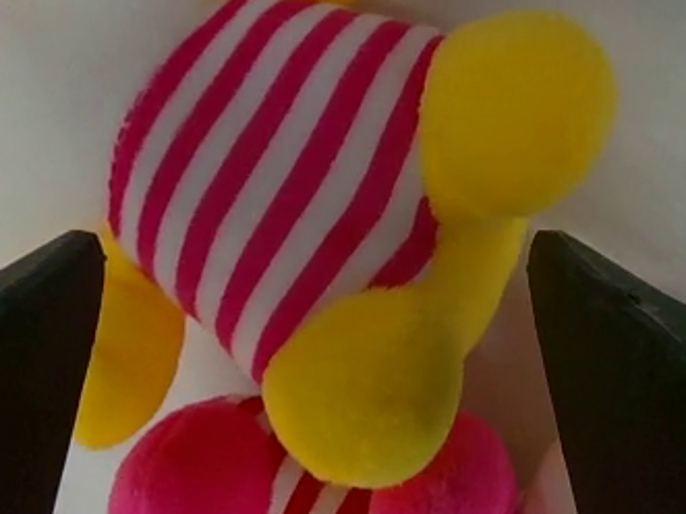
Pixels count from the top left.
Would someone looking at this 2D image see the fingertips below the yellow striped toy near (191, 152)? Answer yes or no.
Yes.
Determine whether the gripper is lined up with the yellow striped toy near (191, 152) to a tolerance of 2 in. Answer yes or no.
Yes.
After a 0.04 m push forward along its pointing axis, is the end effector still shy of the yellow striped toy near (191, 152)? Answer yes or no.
No.
